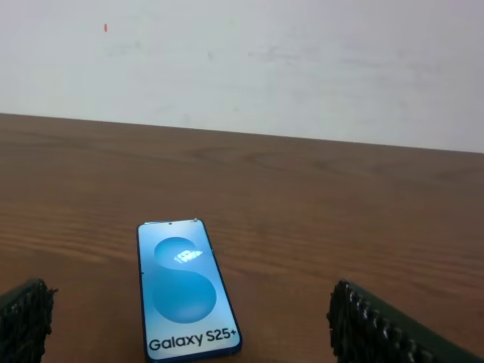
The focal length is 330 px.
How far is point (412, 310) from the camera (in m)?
0.293
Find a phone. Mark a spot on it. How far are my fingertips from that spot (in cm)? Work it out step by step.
Where the fingertips would meet: pixel (190, 297), depth ≈ 9.5 cm
Phone: pixel (190, 327), depth ≈ 26.0 cm
Forward = object depth − fingertip depth = 26.0 − 9.5 = 16.5 cm
Right of the fingertips ≈ -0.2 cm
Down from the fingertips ≈ 8.2 cm
Distance = √(forward² + right² + down²) = √(16.5² + (-0.2)² + 8.2²) = 18.4 cm
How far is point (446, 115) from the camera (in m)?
0.573
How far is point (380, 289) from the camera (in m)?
0.311
